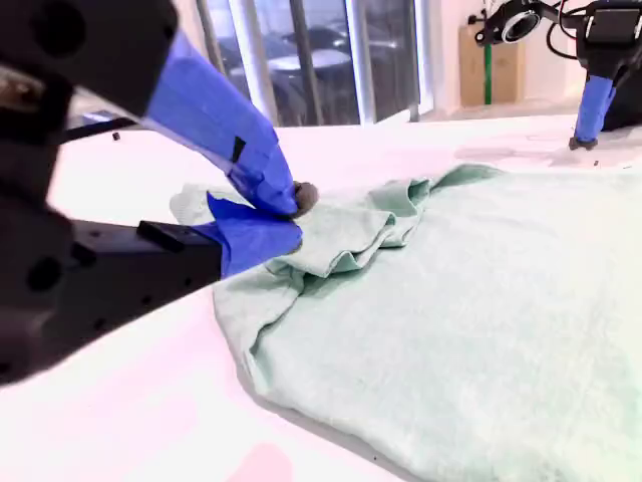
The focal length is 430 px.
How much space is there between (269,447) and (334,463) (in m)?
0.023

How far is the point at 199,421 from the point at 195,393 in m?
0.016

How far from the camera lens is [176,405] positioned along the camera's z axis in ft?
0.540

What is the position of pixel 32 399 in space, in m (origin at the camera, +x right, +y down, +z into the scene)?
(-0.126, 0.074, 0.180)

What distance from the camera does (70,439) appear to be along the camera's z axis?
0.155 metres

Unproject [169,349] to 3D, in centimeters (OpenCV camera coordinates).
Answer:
(-8.0, 5.9, 20.1)

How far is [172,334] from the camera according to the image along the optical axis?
0.691 ft

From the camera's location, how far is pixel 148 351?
20.2 centimetres

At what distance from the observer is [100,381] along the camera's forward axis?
186mm

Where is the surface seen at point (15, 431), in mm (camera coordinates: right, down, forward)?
(-120, 80, 163)

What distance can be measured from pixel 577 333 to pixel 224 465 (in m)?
0.135

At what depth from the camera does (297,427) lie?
14.6 centimetres

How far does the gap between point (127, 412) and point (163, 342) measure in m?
0.044

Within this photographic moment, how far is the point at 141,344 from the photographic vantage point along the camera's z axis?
8.12 inches

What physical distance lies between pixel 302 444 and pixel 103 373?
10.5 centimetres

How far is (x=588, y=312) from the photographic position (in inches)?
7.09

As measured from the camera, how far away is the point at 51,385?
18.8 centimetres

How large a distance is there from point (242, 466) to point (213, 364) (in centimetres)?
5.8
